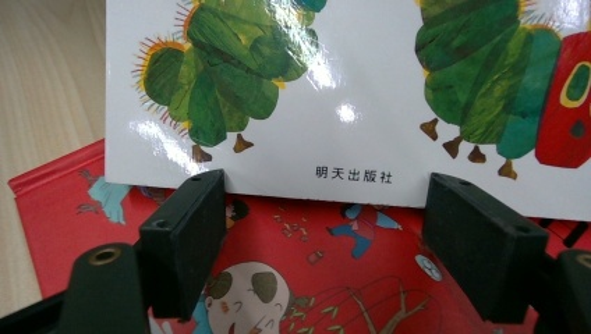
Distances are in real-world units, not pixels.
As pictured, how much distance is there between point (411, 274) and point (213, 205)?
0.067 m

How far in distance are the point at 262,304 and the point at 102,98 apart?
0.421ft

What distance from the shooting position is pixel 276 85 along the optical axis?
88 mm

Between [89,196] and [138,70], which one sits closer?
[138,70]

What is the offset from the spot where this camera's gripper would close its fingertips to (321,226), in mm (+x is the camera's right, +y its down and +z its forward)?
(0, 14, -6)

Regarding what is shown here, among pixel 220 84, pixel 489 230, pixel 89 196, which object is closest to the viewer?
pixel 489 230

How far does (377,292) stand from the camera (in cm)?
9.5

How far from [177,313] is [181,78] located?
63mm

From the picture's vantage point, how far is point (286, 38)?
0.087 metres

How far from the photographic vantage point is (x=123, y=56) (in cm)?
8.9

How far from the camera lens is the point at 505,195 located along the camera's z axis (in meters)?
0.090

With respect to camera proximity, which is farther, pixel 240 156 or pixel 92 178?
pixel 92 178

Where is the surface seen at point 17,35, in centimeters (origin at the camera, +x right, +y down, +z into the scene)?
(-16.0, -7.6, 17.4)

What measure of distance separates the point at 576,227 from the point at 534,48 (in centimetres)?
6.7

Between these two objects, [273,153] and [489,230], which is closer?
[489,230]

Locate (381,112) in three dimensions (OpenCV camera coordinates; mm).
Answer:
(25, -16, 88)

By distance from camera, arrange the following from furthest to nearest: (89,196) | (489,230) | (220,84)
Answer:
(89,196)
(220,84)
(489,230)

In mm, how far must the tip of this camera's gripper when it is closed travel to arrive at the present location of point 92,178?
85

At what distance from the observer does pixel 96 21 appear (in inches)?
7.29

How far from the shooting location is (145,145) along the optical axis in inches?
3.59

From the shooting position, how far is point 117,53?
0.089 meters

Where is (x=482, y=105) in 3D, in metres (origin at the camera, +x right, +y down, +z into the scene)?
(0.055, -0.018, 0.087)

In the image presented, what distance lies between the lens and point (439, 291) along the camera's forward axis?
9.5cm

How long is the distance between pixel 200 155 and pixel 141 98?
2.4 centimetres

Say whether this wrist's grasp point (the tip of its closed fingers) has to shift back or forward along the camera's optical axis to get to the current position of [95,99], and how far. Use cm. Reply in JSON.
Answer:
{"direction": "forward", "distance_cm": 3.6}

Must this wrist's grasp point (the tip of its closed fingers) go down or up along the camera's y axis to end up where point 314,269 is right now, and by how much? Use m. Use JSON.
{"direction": "down", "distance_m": 0.027}

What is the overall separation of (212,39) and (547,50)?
0.313 feet
